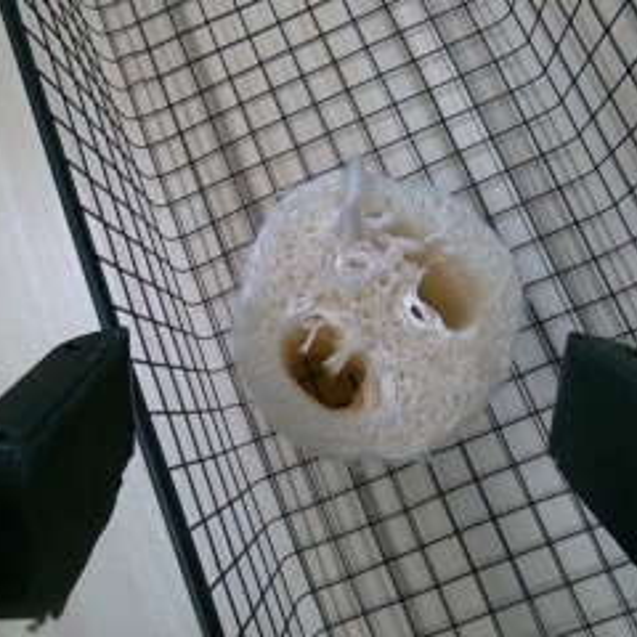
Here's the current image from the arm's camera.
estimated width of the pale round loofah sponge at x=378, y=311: 2 inches.
